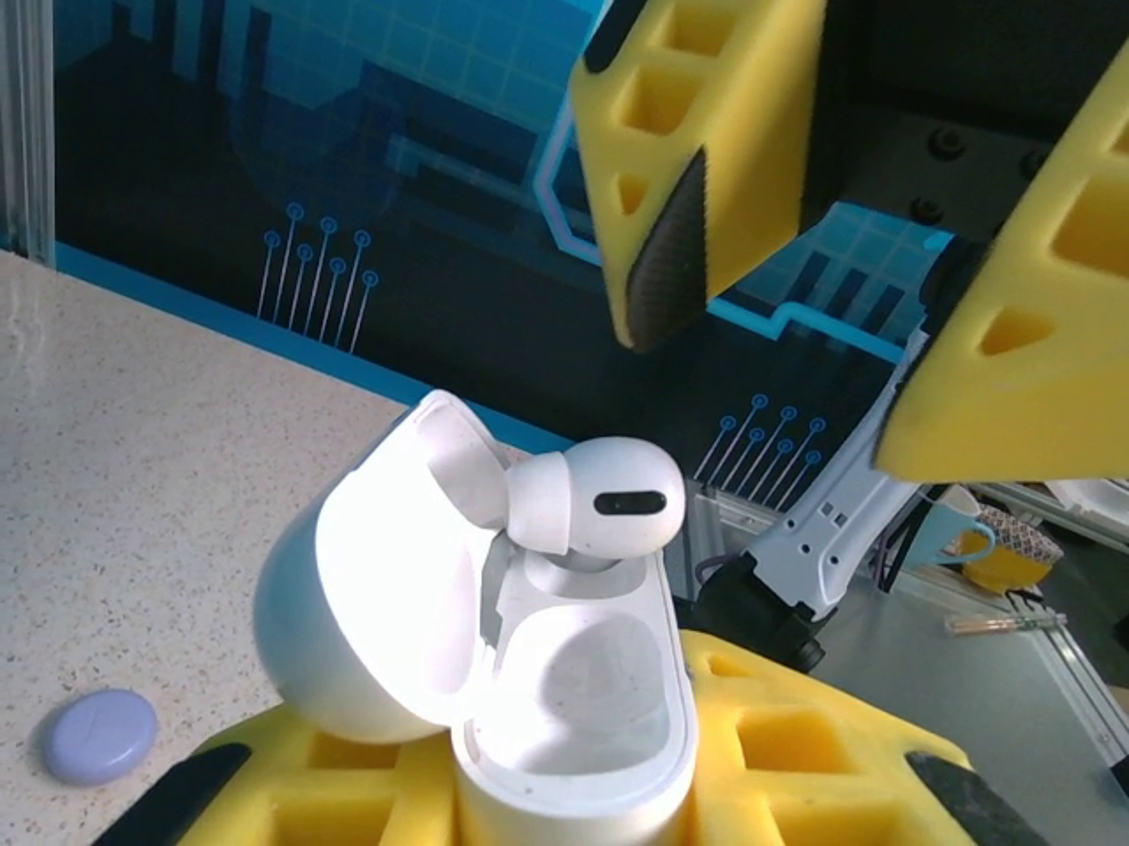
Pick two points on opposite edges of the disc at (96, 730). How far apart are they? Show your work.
True span ≈ 4.7 cm
Opposite edges: (80, 698), (119, 775)
Span in the image = √((119 − 80)² + (775 − 698)²) = 86 px
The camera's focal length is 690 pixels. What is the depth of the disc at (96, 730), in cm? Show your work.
Depth = focal length × true span / span in the image = 690 × 4.7 / 86 = 37.7 cm
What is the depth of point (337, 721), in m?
0.062
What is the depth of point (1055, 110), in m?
0.113
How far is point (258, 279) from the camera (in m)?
0.752
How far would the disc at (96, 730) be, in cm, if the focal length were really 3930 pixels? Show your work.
Depth = focal length × true span / span in the image = 3930 × 4.7 / 86 = 214.8 cm
